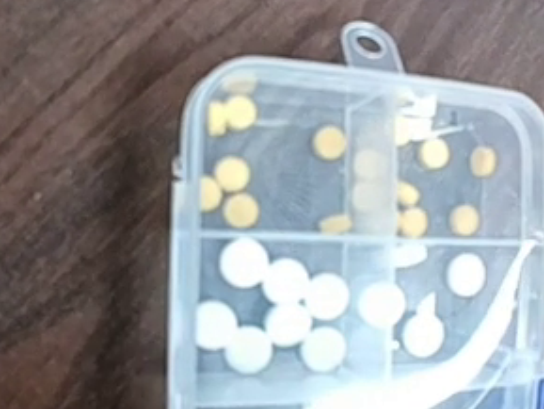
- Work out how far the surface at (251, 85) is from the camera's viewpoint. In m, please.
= 0.097
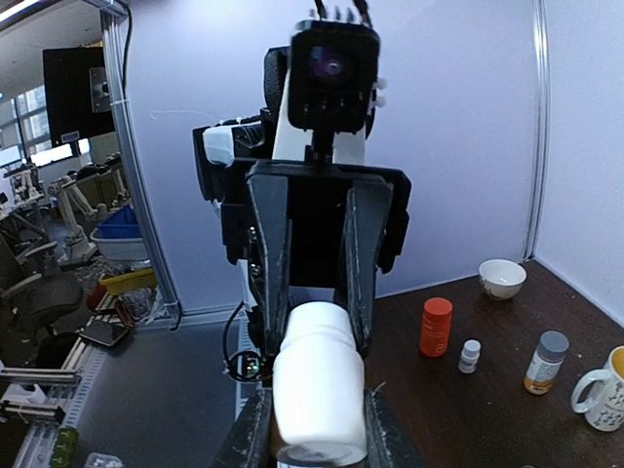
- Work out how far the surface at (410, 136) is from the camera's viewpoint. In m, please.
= 0.701
